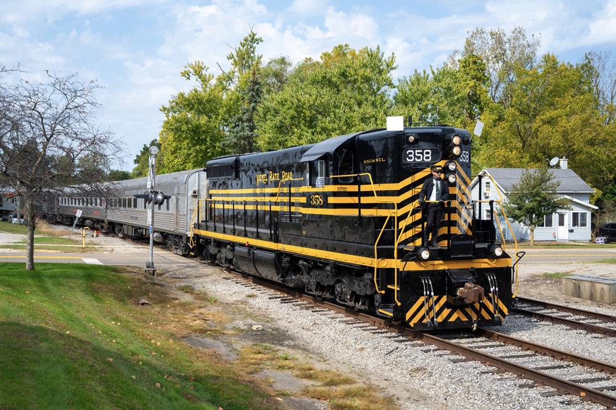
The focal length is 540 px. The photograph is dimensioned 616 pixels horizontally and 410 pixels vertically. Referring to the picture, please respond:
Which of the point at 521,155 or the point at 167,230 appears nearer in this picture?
the point at 167,230

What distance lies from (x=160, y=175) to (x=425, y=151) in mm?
20742

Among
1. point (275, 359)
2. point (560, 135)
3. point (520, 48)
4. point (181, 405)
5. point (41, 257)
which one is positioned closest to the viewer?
point (181, 405)

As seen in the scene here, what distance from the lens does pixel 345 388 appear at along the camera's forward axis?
7707mm

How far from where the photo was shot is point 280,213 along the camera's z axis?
14781 mm

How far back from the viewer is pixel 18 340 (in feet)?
24.2

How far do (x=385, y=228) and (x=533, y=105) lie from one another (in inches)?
1755

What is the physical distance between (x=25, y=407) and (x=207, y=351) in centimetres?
458

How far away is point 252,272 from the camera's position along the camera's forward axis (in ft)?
54.8

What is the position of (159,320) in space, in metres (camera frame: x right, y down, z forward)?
(-3.35, 2.61, 12.18)

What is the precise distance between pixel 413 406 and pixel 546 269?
52.7ft

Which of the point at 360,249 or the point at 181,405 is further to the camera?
the point at 360,249

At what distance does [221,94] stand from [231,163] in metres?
27.3

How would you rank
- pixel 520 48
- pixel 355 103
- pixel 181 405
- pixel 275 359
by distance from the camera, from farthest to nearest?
1. pixel 520 48
2. pixel 355 103
3. pixel 275 359
4. pixel 181 405

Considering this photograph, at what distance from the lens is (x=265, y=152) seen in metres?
16.4

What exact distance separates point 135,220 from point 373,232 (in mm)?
23329

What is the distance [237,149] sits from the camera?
156 feet

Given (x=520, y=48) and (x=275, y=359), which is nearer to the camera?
(x=275, y=359)

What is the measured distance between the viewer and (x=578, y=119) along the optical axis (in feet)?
153

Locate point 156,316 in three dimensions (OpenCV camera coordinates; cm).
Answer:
(-354, 260, 1261)

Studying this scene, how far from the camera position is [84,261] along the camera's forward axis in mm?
21562

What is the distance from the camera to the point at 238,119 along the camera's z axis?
4847cm

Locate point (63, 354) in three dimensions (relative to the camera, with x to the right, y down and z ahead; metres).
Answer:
(-3.20, 1.96, 7.07)
